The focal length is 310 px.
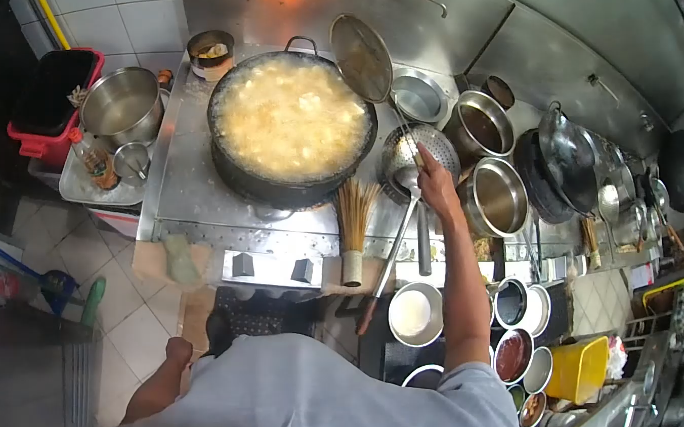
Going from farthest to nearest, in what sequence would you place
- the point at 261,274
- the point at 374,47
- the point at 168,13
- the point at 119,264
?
1. the point at 119,264
2. the point at 168,13
3. the point at 261,274
4. the point at 374,47

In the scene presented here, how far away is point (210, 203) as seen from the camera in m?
0.80

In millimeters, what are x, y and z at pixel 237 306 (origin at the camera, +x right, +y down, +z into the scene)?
(-469, 442, 1348)

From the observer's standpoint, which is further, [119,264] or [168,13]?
[119,264]

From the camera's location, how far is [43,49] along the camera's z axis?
28.50 inches

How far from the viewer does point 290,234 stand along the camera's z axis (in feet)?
2.83

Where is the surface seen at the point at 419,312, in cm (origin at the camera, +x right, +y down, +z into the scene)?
(22.8, 27.7, 82.8)

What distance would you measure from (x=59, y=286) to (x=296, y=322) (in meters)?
1.22

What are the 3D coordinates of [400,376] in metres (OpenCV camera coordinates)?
(0.187, 0.456, 0.787)

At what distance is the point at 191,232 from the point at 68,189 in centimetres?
46.4

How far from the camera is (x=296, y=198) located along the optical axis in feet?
2.70

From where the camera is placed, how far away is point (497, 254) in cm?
93.8

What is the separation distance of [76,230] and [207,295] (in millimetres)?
837

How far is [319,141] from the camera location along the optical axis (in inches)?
29.39

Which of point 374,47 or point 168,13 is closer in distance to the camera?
point 374,47

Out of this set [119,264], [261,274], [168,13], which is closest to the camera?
[261,274]

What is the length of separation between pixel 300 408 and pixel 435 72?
127.2 centimetres

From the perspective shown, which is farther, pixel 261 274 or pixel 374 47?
pixel 261 274

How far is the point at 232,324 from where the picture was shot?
1328mm

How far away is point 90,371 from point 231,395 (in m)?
1.26

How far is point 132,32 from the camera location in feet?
2.96

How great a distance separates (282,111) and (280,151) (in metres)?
0.11

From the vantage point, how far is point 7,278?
782 millimetres
